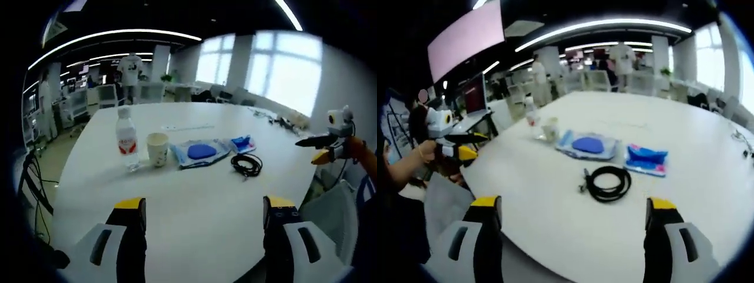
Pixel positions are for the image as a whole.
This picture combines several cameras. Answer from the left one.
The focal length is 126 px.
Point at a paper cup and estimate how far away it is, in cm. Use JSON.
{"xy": [158, 149], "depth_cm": 30.7}
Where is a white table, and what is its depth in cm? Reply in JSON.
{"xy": [194, 194], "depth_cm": 28.5}
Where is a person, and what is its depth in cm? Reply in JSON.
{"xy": [131, 74], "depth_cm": 191.0}
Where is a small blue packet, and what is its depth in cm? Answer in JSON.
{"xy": [243, 143], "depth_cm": 52.6}
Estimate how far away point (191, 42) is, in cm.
399.4
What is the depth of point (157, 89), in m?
2.016
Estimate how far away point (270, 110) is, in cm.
225.3
